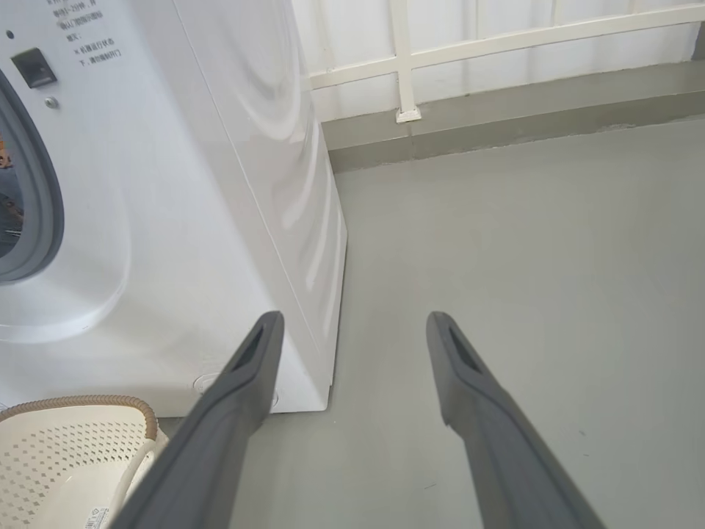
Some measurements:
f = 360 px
Operator: For this image, determine the depth of point (x=399, y=280). Reply in plain English.
Robot: Point (x=399, y=280) lies at roughly 64.3 centimetres from the camera.
Operator: is the camera less than 100 centimetres away from point (x=434, y=198)
Robot: yes
Operator: How far away does point (x=59, y=120) sit from the point where this was shot? Reply in plain English.
Robot: The camera's distance to point (x=59, y=120) comes out to 23.4 centimetres.
Operator: quick q: point (x=187, y=272) farther from cam than point (x=200, y=98)?
Robot: yes
Operator: Tell me which of point (x=264, y=124) and point (x=555, y=193) is more distant from the lens. Reply in plain English.
Robot: In this photo, of point (x=264, y=124) and point (x=555, y=193), the more distant one is point (x=555, y=193).
Operator: dist point (x=434, y=198) to point (x=264, y=124)? Reply in plain English.
Robot: The real-world distance between point (x=434, y=198) and point (x=264, y=124) is approximately 54.4 centimetres.
